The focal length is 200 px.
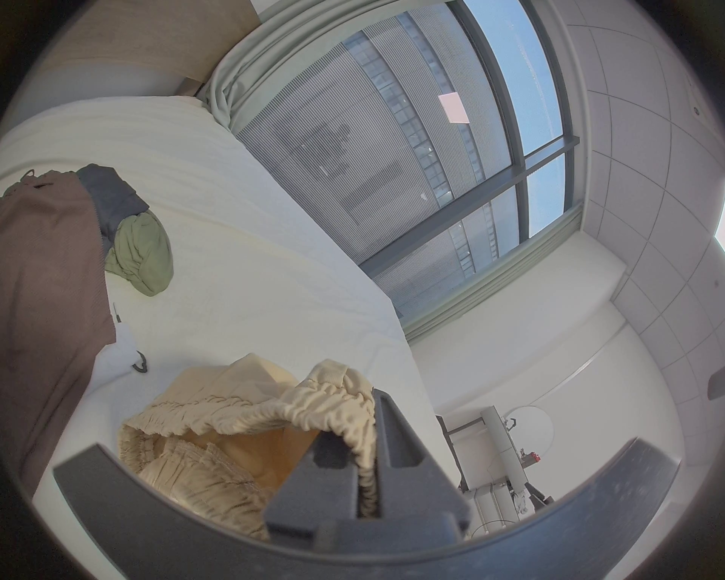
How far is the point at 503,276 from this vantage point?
69.71 inches

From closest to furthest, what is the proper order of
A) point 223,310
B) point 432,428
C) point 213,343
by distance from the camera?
point 213,343 → point 223,310 → point 432,428

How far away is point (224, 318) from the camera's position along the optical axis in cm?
30.1

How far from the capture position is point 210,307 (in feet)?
0.933

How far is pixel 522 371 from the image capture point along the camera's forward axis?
1.783 metres

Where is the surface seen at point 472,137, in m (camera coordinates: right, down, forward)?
(0.801, -1.105, 1.071)

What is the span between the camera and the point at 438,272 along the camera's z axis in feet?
5.784

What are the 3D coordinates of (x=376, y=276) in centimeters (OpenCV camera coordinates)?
(11.9, -11.5, 157.8)

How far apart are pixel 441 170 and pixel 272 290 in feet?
4.619

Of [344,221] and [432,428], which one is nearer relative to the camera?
[432,428]

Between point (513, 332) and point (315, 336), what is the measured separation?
2138mm

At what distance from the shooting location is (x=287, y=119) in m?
0.832

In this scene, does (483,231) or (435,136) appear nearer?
(435,136)

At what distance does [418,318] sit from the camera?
1.951 metres

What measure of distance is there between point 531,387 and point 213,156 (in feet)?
10.527

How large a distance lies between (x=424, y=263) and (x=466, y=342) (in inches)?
40.45

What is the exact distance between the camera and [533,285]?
176.1 cm

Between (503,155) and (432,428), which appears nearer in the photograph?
(432,428)

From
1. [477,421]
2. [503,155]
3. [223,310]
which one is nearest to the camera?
[223,310]

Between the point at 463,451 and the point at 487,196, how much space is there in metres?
2.625

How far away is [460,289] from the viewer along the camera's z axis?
1.809m

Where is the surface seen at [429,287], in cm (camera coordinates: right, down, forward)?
(66.9, -2.5, 187.1)

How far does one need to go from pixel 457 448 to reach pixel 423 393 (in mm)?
1641
